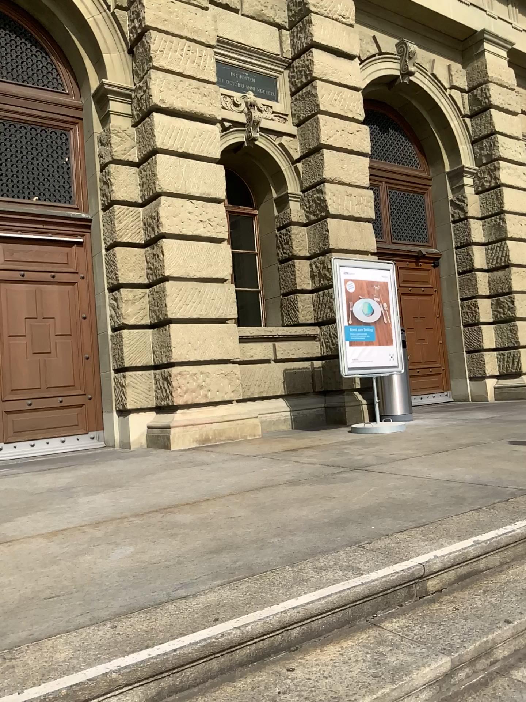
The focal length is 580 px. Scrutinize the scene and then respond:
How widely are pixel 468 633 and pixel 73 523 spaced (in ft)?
6.93

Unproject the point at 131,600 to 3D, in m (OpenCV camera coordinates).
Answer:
(-0.43, 0.85, 1.93)

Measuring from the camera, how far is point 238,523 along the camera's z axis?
283 cm

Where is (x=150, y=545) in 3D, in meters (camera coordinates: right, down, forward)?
(-0.49, 0.88, 2.55)

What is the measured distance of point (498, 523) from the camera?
244cm

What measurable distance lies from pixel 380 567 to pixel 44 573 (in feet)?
4.28

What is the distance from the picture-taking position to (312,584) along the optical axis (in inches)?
77.2

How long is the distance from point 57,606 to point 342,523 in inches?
51.1

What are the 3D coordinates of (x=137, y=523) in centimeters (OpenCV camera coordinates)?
(-64, 92, 299)

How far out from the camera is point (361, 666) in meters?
1.69

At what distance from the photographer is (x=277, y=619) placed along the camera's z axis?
1.74 m

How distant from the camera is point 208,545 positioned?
8.16 ft

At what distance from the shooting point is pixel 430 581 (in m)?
2.19

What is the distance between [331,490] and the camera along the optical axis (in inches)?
135

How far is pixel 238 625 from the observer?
1.69m
